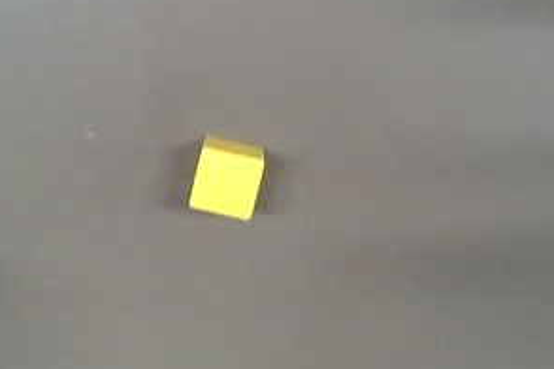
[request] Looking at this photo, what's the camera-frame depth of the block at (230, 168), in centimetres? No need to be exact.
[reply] 56 cm
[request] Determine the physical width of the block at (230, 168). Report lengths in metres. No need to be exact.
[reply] 0.05 m
